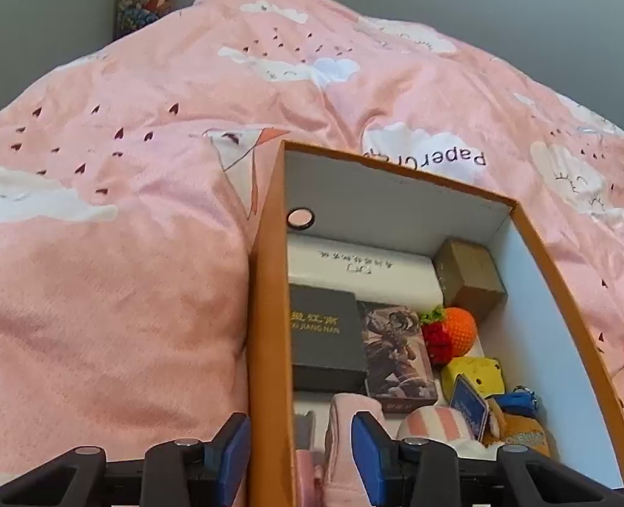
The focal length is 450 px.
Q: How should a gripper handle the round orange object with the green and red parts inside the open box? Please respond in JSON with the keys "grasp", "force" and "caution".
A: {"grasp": "Approach from above and close the jaws around the sides of the round orange part", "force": "gentle", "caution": "It looks soft and knitted, so avoid snagging the surface or disturbing the neighbouring items"}
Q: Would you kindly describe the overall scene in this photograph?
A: An open box with orange-brown edges and a pale interior rests against pink bedding printed with clouds and small hearts. It holds an assortment of items, including a long white case, a dark box with gold lettering, an illustrated box and several small colourful objects. Two gripper jaws with blue inner surfaces extend into the lower part of the view.
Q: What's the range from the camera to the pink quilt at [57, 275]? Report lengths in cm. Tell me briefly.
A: 20.3 centimetres from the camera.
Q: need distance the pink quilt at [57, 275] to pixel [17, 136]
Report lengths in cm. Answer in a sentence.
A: I get 29.2 centimetres.
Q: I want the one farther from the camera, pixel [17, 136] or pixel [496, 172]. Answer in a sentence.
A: The more distant is pixel [496, 172].
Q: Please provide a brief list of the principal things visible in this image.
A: Pink bedding, open box, smaller boxes, plush-like items, gripper jaws
